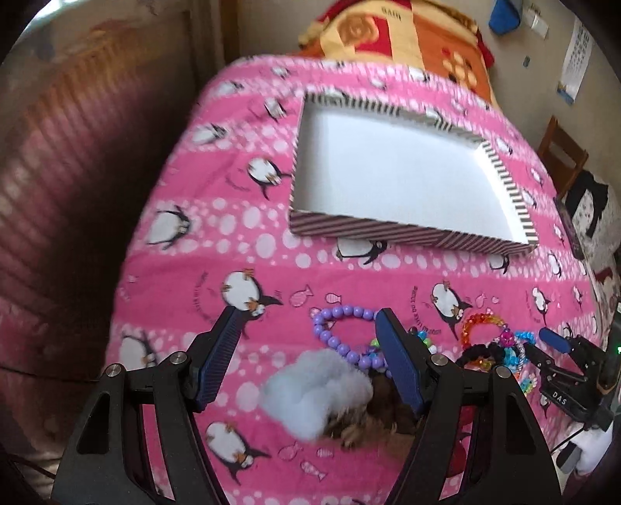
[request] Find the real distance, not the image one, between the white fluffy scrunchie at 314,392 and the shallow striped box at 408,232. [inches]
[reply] Approximately 6.3 inches
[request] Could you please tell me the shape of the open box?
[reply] The box is rectangular.
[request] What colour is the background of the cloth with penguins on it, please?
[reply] Bright pink
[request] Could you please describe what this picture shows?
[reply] A gripper is held over a pink penguin-patterned cloth with an open, shallow striped box, several beaded bracelets and some fluffy items on it.
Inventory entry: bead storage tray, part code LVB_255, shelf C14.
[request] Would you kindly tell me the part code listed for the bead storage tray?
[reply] The part code is LVB_255.
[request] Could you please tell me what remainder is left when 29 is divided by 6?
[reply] A remainder of 5
